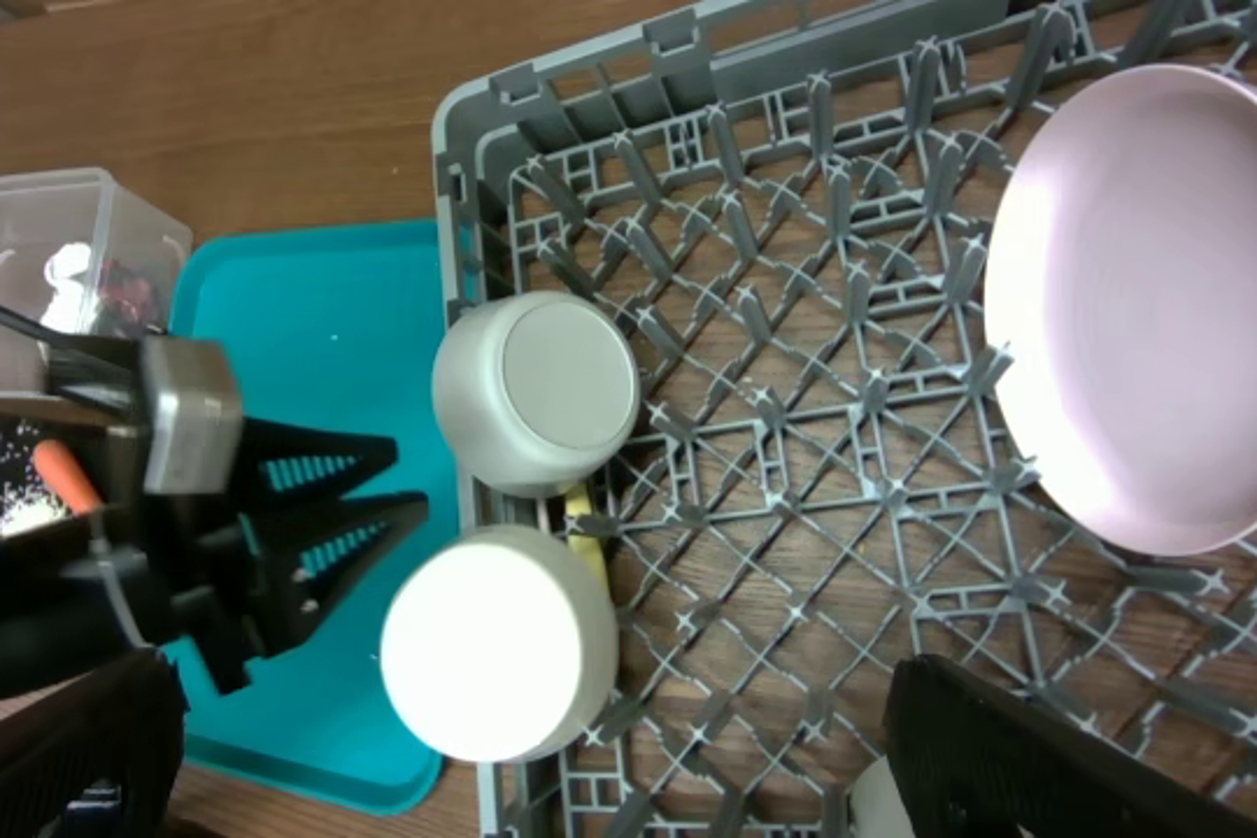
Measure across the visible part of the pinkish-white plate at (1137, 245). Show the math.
Actual size ≈ 18.1 cm
Edge pixels: (1134, 70), (1134, 548)
Apparent size = 548 − 70 = 478 px
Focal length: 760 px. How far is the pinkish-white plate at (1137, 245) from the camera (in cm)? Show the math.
Depth = focal length × actual size / apparent size = 760 × 18.1 / 478 = 28.8 cm
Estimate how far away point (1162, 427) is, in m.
0.298
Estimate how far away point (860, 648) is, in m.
0.399
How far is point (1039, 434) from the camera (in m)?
0.352
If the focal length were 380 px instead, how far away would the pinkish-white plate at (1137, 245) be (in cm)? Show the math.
Depth = focal length × actual size / apparent size = 380 × 18.1 / 478 = 14.4 cm
